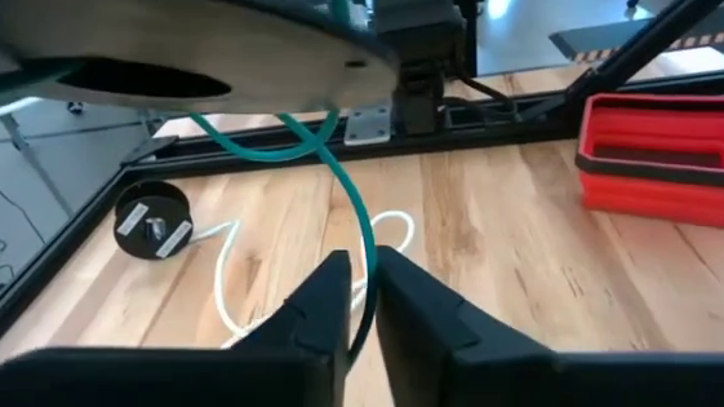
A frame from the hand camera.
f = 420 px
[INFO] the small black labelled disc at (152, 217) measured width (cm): 6.4
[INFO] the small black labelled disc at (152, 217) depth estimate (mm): 373
